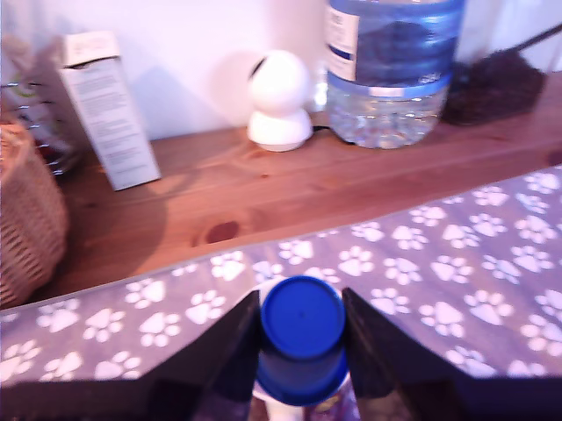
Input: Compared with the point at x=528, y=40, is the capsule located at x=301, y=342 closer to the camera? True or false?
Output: True.
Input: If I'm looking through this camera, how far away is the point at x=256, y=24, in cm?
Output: 49.0 cm.
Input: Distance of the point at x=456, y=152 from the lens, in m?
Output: 0.486 m.
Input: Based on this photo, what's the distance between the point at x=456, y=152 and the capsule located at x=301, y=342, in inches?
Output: 17.4 in.
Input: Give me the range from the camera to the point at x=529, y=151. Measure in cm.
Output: 47.8 cm.
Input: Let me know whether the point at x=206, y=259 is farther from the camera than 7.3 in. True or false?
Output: True.
